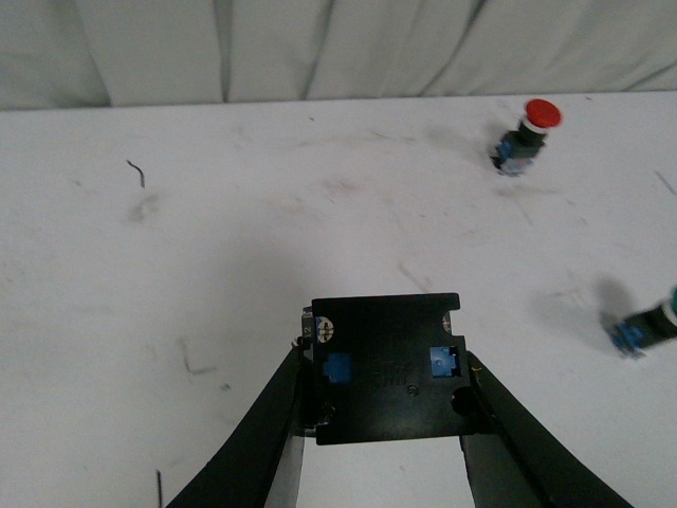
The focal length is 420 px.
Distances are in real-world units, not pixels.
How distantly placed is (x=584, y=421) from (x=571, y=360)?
49 mm

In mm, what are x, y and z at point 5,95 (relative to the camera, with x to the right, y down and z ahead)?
(-292, -144, 367)

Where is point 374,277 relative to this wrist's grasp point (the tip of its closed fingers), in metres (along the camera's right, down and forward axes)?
(0.022, -0.006, 0.257)

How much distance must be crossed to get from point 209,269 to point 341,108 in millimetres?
241

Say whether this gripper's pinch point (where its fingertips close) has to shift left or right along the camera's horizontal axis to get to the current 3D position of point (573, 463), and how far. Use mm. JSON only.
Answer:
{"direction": "right", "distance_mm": 28}

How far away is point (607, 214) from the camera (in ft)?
1.48

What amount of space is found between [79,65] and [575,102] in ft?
1.88

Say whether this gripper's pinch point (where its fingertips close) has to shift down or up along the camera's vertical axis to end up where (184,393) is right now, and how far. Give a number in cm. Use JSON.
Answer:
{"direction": "down", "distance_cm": 6.8}

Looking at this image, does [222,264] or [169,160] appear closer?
[222,264]

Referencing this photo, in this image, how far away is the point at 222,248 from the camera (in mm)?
346

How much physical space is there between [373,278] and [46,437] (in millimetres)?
250

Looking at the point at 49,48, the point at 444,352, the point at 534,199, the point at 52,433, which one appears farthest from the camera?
the point at 534,199

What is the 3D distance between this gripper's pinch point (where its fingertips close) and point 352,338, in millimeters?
16

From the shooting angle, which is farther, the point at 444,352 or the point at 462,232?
the point at 462,232

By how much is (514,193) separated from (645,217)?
0.511 feet

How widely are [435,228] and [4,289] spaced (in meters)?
0.35

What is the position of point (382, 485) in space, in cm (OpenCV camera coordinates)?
(2.8, 14.8, 27.5)

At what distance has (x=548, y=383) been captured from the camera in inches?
13.25

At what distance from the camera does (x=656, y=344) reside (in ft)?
1.10

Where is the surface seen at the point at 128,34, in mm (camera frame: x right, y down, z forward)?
(-168, -180, 333)

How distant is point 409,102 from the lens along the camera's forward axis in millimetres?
492

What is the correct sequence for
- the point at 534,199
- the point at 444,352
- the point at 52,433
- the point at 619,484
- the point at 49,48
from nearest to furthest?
the point at 444,352, the point at 52,433, the point at 619,484, the point at 49,48, the point at 534,199

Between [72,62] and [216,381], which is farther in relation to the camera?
[72,62]

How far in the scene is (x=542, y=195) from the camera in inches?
17.78

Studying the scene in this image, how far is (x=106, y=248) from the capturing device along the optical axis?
327 millimetres

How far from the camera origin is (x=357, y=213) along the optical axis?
39.2 cm

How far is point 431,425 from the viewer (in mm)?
83
